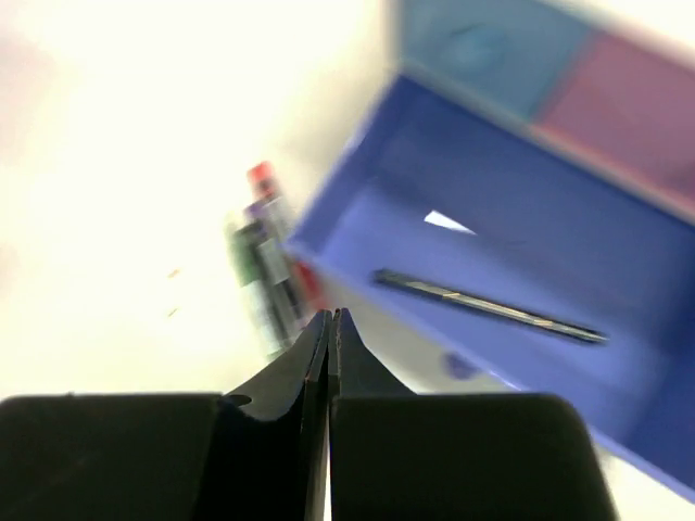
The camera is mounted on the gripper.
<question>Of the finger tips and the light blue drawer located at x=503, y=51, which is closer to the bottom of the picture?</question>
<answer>the finger tips</answer>
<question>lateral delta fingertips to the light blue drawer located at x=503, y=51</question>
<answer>right by 67 mm</answer>
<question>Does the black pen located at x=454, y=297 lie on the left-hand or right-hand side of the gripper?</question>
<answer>right</answer>
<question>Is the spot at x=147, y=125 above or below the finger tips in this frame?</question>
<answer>above</answer>
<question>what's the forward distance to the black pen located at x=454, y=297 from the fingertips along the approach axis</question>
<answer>approx. 78 mm</answer>
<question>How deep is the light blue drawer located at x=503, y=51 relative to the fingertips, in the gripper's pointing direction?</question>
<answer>approx. 94 mm</answer>
